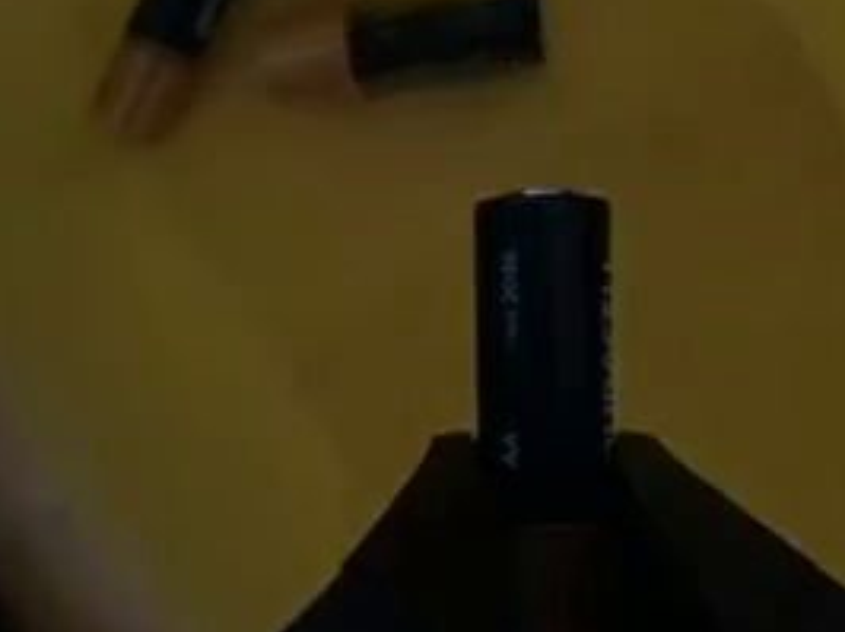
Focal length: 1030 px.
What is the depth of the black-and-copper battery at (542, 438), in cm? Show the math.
Actual span ≈ 1.2 cm
Edges: (478, 438), (611, 438)
Span in pixels = 611 − 478 = 133 px
Depth = focal length × actual span ÷ span in pixels = 1030 × 1.2 ÷ 133 = 9.3 cm
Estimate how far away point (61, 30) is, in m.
0.189
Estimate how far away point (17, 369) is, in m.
0.198
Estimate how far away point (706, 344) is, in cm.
18.4
